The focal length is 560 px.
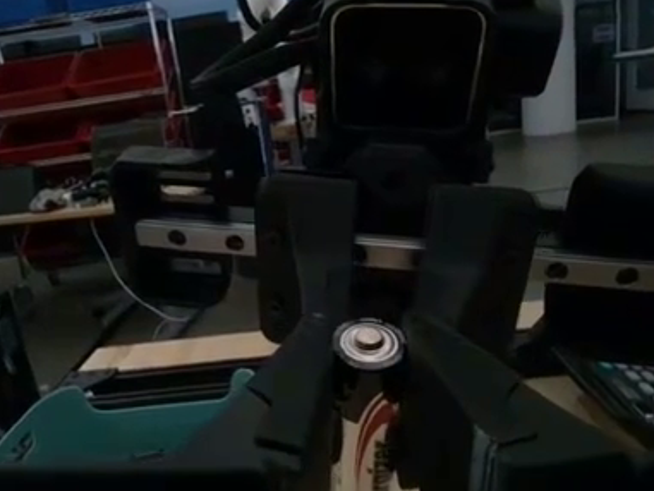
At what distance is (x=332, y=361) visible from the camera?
0.084 m

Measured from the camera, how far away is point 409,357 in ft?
0.297

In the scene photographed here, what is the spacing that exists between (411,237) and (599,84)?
216.90 inches

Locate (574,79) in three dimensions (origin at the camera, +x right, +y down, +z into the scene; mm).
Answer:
(2164, -1454, 4946)

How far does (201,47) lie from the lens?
3.509 metres

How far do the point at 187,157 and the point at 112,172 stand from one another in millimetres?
25

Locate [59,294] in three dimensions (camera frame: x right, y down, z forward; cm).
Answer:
(-173.1, 31.7, 350.2)

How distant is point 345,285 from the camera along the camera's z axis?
5.58 inches

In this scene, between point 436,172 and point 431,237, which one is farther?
point 436,172

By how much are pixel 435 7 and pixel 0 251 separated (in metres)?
3.969

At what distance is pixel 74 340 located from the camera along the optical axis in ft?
9.168

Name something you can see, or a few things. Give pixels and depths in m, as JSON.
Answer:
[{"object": "battery", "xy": [363, 443], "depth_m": 0.105}]

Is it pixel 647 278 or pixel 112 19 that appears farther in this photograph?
pixel 112 19

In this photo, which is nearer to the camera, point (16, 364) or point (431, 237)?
point (431, 237)

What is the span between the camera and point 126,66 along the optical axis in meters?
3.228

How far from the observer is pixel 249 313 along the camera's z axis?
2848 millimetres

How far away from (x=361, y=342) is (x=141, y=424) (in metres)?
0.466

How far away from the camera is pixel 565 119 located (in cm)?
503.9
